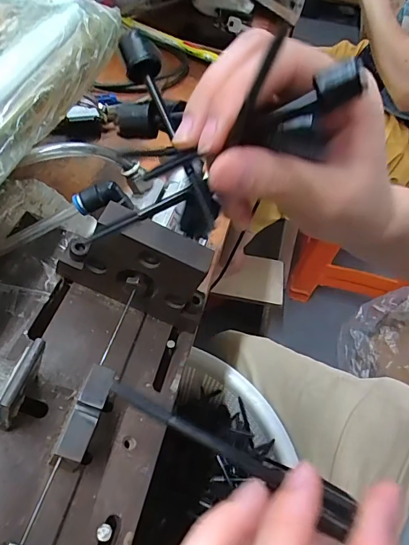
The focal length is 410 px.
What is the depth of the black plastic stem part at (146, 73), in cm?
16.8
